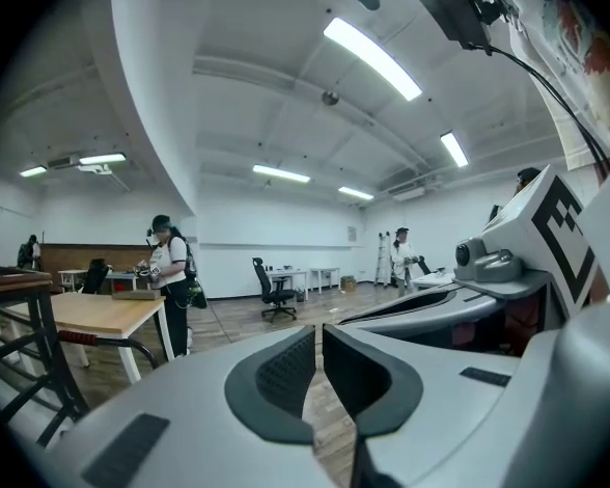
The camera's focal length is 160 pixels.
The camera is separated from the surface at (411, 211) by 4.24 meters.
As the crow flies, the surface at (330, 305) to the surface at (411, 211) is 3.76 meters.
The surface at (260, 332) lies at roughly 2.07 meters from the camera.
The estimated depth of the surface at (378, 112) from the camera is 2.07 meters.
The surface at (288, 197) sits 4.67 meters from the camera.
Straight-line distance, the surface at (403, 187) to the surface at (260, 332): 5.00 meters.
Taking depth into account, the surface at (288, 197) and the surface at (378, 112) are 3.22 meters apart.
